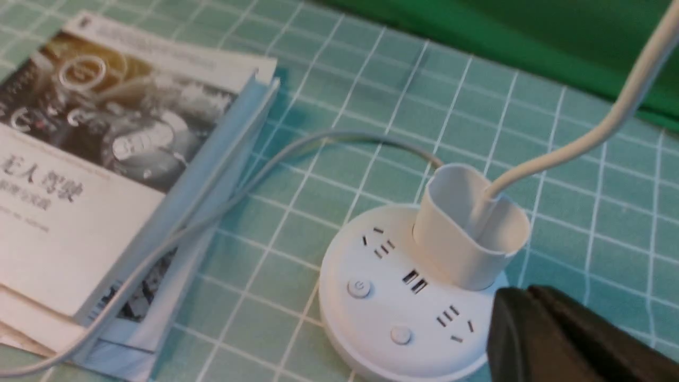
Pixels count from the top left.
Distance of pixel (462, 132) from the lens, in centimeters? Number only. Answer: 44.9
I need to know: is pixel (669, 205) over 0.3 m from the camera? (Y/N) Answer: Y
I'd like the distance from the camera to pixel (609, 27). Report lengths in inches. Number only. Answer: 17.1
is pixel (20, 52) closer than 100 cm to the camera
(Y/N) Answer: Y
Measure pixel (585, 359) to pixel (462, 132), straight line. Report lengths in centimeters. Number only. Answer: 37.6
